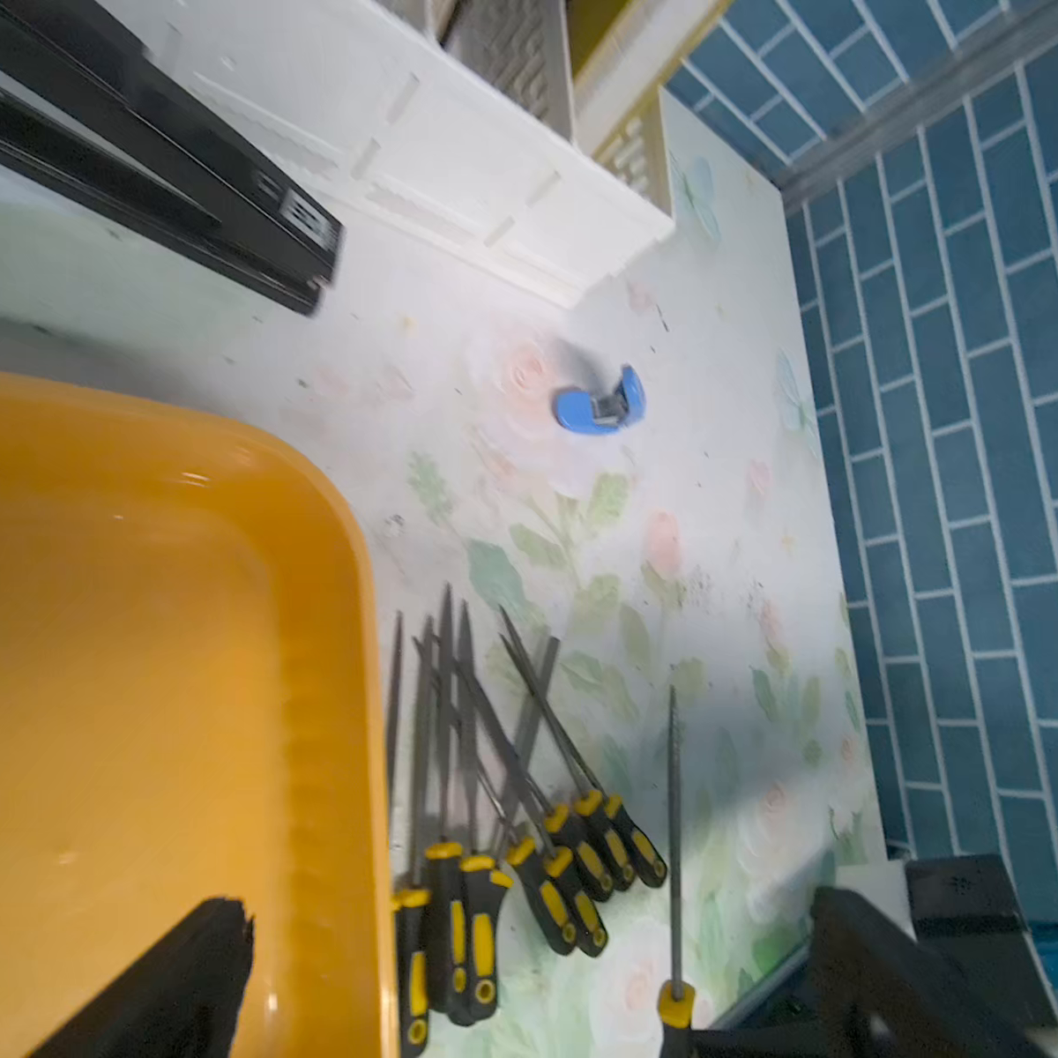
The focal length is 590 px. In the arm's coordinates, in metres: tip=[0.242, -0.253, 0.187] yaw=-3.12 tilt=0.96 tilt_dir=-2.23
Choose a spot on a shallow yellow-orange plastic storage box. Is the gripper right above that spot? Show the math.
Shallow yellow-orange plastic storage box: at (43, 729)
Going straight down, the gripper lands at: (215, 795)
Gap right in the picture ≈ -0.054 m
Gap up in the picture ≈ 0.024 m
Picture right, in the arm's axes = (cos(yaw), sin(yaw)) = (cos(-3.12), sin(-3.12)) = (-1.000, -0.022)
Picture up, in the arm's axes = (-sin(yaw), cos(yaw)) = (0.022, -1.000)
Move = gap right * picture right + gap up * picture up = -0.054 * (-1.000, -0.022) + 0.024 * (0.022, -1.000) = (0.055, -0.023) m
Target = tip + move = (0.242, -0.253) + (0.055, -0.023) = (0.297, -0.276) m
Distance to move = sqrt(0.055^2 + (-0.023)^2) = 0.060 m
Lined up (within 0.02 m)? 0.060 >= 0.02, so no
